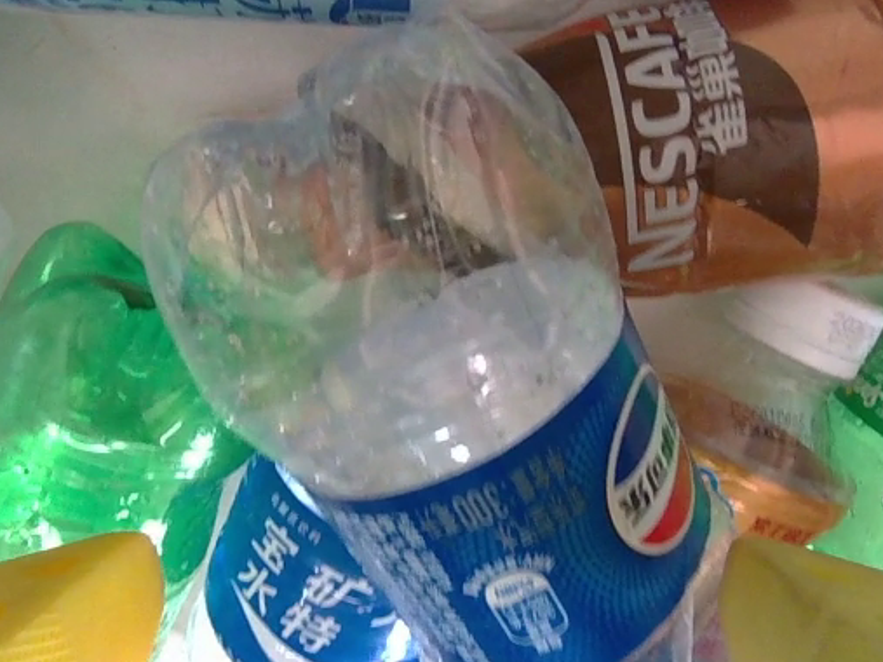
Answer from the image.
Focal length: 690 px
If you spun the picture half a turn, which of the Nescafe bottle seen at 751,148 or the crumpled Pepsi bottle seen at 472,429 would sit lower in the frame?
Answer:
The Nescafe bottle.
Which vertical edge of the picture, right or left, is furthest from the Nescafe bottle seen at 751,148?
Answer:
Left.
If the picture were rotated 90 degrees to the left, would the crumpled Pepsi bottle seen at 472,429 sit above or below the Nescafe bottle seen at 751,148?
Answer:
Below.
